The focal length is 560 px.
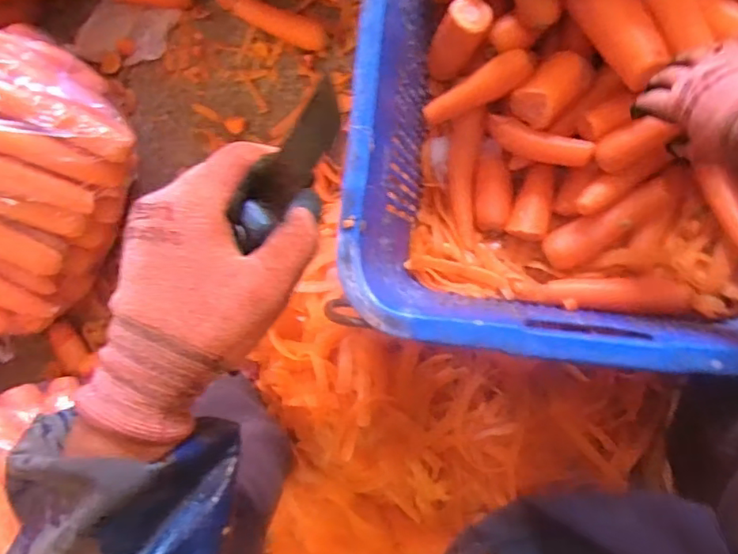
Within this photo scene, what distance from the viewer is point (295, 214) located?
265 mm

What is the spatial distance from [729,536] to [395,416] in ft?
1.061

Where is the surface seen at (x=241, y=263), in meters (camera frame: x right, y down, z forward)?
(-0.056, -0.006, 0.250)

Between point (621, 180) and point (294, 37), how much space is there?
1.541 ft

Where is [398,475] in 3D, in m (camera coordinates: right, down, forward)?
(0.033, 0.219, 0.620)

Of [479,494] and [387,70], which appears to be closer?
[387,70]

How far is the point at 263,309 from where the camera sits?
0.252 m

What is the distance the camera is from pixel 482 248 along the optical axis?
663mm

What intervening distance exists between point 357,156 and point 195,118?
437mm

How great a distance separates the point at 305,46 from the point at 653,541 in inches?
27.12

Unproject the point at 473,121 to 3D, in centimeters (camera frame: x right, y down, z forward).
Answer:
(12.5, -18.6, 66.0)

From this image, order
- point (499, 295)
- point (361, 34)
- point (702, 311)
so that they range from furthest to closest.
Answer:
point (499, 295), point (702, 311), point (361, 34)

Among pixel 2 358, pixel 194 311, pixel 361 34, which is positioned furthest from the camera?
pixel 2 358

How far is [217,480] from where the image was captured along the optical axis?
0.287 metres

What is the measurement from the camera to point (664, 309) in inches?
22.71

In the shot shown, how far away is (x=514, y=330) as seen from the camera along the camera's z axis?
0.447m

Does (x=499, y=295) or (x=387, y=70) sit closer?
(x=387, y=70)

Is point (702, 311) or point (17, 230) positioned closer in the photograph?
point (702, 311)

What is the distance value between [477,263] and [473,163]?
0.125 meters

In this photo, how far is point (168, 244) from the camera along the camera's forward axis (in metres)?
0.240

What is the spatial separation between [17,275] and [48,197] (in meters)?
0.109

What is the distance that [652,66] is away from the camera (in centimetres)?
52.4

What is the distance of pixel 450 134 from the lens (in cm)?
68.0
